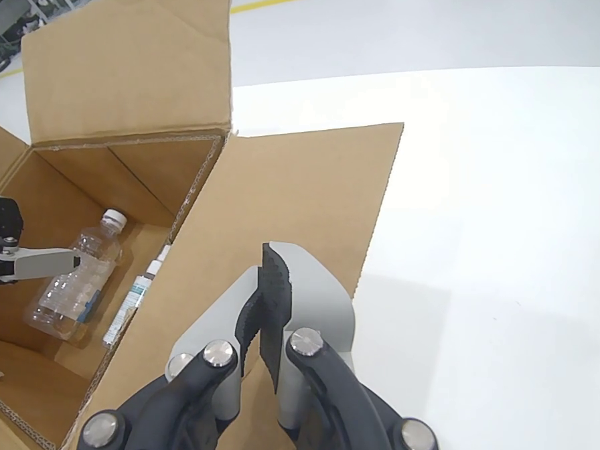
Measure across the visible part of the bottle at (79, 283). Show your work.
Actual size ≈ 17.7 cm
Endpoints: (46, 332), (125, 217)
Size in the image = √((125 - 46)² + (332 - 217)²) = 140 px
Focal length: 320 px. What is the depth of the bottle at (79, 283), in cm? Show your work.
Distance from the camera = focal length · actual size / size in the image = 320 · 17.7 / 140 = 40.5 cm
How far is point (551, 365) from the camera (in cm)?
22.7
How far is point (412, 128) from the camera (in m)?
0.373
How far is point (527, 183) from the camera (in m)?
0.293
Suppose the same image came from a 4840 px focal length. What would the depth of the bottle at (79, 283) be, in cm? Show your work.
Distance from the camera = focal length · actual size / size in the image = 4840 · 17.7 / 140 = 611.9 cm
